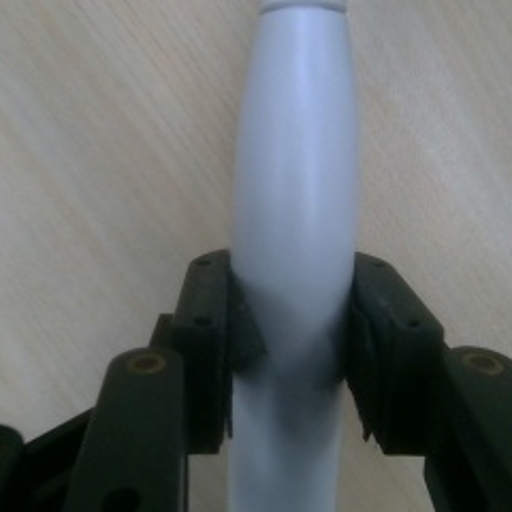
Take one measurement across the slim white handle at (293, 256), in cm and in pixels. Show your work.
Actual size ≈ 2.3 cm
Edges: (232, 254), (352, 258)
Size in pixels = √((352 - 232)² + (258 - 254)²) = 120 px
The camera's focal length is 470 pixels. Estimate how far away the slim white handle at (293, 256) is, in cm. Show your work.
Distance from the camera = focal length · actual size / size in pixels = 470 · 2.3 / 120 = 9.0 cm
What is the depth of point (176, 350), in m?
0.073
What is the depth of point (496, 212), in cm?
12.6
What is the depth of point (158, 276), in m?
0.131
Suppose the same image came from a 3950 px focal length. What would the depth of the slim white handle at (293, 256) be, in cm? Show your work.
Distance from the camera = focal length · actual size / size in pixels = 3950 · 2.3 / 120 = 75.7 cm
